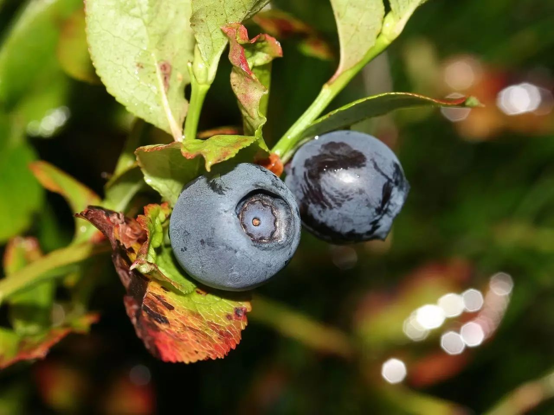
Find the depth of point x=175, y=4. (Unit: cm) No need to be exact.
6
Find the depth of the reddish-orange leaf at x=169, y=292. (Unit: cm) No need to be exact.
5
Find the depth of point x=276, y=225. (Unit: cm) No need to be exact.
5
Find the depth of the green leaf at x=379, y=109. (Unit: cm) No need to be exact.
6
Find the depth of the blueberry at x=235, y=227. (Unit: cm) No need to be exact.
5
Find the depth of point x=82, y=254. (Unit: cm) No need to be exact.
6
